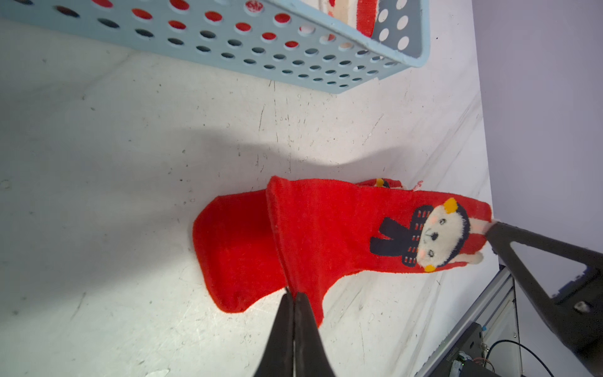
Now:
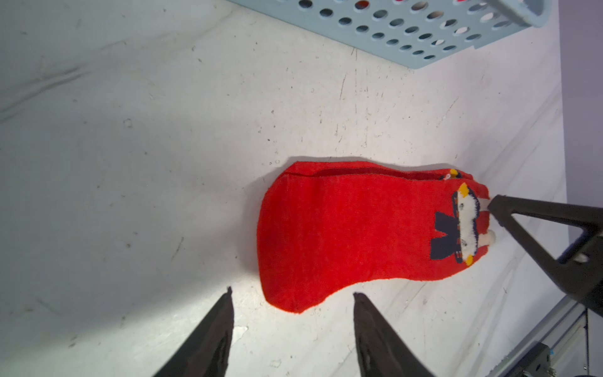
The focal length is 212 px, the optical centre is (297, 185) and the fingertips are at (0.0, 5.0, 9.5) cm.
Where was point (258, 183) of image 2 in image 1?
[171, 224]
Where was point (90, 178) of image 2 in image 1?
out of view
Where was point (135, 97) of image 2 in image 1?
[13, 154]
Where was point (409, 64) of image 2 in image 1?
[329, 90]
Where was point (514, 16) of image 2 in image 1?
[394, 60]
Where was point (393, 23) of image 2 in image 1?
[295, 62]
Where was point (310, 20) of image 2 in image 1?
[215, 60]
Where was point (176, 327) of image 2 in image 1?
out of view
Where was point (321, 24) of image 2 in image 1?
[228, 64]
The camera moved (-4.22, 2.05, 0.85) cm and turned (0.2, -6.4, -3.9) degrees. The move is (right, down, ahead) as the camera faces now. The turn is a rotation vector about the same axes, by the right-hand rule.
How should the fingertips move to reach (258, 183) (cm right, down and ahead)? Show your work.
Same point in image 1: (171, 224)
Lens distortion: small
Without the rotation = (171, 224) rotated by (-0.2, 6.4, 3.9) degrees = (199, 215)
Disparity in x = 199 − 258 = -59 px
Pixels from centre = 199 − 297 = -98 px
Depth = (focal length × move right − pixels from centre × move ahead) ÷ disparity = (212 × (-4.22) − (-98) × 0.85) ÷ (-59) = (-894.64 − (-83.3)) ÷ (-59) = -811.34 ÷ (-59) = 13.8 cm
Right of the camera = (x − centre x) × depth ÷ focal length = (258 − 297) × 13.8 ÷ 212 = -2.5 cm
Down from the camera = (y − centre y) × depth ÷ focal length = (183 − 185) × 13.8 ÷ 212 = -0.1 cm
Offset = (right, down, depth) − fingertips = (-2.5, -0.1, 13.8) − (0.0, 5.0, 9.5) = (-2.5, -5.1, 4.3) cm
If I closed now, would that point be between the fingertips? no
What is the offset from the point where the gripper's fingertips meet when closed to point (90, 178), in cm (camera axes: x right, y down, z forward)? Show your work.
Same point in image 1: out of view, so can't triangulate
Depth by eye ≈ 10.3 cm
Right of the camera = (x − centre x) × depth ÷ focal length = (90 − 297) × 10.3 ÷ 212 = -10.1 cm
Down from the camera = (y − centre y) × depth ÷ focal length = (178 − 185) × 10.3 ÷ 212 = -0.3 cm
Offset = (right, down, depth) − fingertips = (-10.1, -0.3, 10.3) − (0.0, 5.0, 9.5) = (-10.1, -5.3, 0.8) cm
If I closed now, would that point be between the fingertips? no
